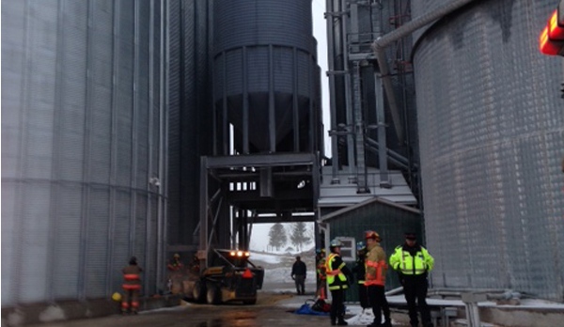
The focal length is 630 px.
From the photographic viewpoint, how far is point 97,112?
15.9 meters

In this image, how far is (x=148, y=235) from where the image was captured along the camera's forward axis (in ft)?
57.9

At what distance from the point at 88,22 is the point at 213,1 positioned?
49.8 feet

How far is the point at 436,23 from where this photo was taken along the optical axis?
14.2 metres

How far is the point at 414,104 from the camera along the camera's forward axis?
2533 centimetres

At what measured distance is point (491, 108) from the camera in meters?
12.4

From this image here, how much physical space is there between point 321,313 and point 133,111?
7.35 m

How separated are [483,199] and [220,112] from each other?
1590 centimetres

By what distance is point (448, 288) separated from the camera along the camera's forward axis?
43.9 feet

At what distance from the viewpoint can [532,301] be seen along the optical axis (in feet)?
36.8

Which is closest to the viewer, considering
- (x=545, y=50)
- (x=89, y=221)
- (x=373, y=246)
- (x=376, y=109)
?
(x=545, y=50)

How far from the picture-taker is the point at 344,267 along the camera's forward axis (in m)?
12.1

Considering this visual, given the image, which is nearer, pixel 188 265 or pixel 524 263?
pixel 524 263

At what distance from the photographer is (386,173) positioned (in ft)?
77.4

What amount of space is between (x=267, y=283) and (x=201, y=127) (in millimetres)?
20340

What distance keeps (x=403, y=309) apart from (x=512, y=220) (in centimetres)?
269

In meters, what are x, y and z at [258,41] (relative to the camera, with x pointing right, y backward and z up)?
(-0.93, -25.59, 4.92)

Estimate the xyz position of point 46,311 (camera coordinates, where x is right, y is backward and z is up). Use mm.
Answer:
(-5194, -13961, -3266)

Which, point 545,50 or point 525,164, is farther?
point 525,164

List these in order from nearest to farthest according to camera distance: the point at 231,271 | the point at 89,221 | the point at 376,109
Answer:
the point at 89,221, the point at 231,271, the point at 376,109

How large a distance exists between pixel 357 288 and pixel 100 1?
11.0 m

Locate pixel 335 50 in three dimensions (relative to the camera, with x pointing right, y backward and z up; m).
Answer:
(2.43, -28.94, 5.18)

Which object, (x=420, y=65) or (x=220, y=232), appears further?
(x=220, y=232)
